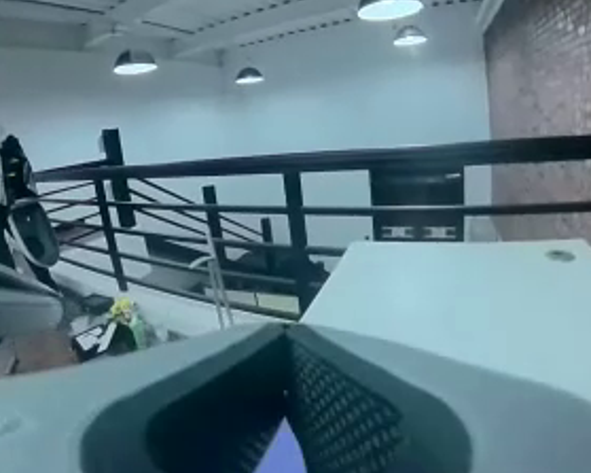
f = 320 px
Input: Which of these is closer to the viewer: the surface at (140, 51) or the surface at (79, 117)?
Output: The surface at (140, 51)
Input: What's the z-distance of the surface at (367, 96) from the camera? Report lengths in feet.
Output: ~18.6 ft
Input: Which one is less deep in the scene, the surface at (62, 24) or the surface at (354, 200)?
Output: The surface at (62, 24)
Input: Who's closer to the camera, the surface at (274, 3) or the surface at (98, 13)?
Output: The surface at (98, 13)
Input: How far are the surface at (367, 96) and the surface at (98, 13) from each other? Report lengths in feet.
Output: ~15.8 ft
